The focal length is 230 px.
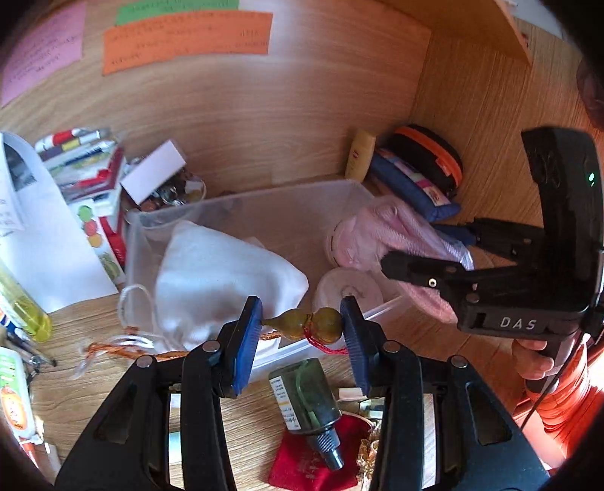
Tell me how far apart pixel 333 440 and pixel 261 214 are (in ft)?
0.742

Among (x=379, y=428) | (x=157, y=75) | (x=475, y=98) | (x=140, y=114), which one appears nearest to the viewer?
(x=379, y=428)

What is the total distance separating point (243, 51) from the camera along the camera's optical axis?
0.670 feet

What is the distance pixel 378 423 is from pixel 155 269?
255 millimetres

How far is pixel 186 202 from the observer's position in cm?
23.0

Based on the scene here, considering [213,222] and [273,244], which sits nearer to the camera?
[213,222]

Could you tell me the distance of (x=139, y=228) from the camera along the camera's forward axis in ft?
0.597

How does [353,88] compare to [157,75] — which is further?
[353,88]

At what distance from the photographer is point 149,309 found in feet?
0.421

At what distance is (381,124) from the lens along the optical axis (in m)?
0.390

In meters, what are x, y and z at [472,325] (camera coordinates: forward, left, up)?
(0.084, -0.081, -0.038)

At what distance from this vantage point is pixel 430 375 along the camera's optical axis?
0.062m

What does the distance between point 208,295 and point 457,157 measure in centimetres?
41.0

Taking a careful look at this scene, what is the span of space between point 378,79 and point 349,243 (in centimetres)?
32.1

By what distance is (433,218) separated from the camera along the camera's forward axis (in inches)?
12.19

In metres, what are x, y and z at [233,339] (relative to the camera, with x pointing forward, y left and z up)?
(0.081, 0.026, -0.036)

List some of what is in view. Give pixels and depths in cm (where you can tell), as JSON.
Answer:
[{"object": "clear plastic bin", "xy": [242, 206]}, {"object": "dark green bottle", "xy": [313, 408], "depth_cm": 12.6}, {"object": "white cloth pouch", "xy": [223, 280], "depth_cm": 13.5}, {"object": "small brown gourd charm", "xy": [310, 324], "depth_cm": 10.5}]

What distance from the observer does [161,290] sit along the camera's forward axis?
120 millimetres
